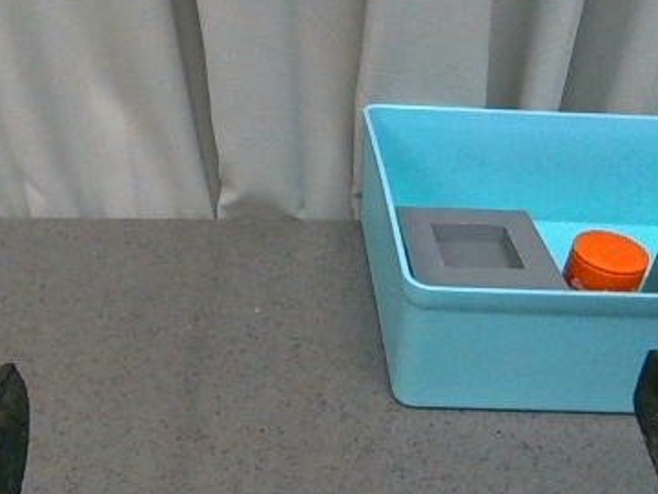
Estimate how much forward motion is left before the fingertips come level with the orange cylinder. Report lengths in centimeters.
about 33.4 cm
How far forward along the gripper's pointing direction does the box at [496, 347] sit relative to the gripper's fingertips? Report lengths in centimeters.
about 25.1 cm
Need to know: does aligning with the box at [496, 347] require a leftward move of the jaws? Yes or no?
no
so is the orange cylinder left of the tool tip or what
Yes or no?
no
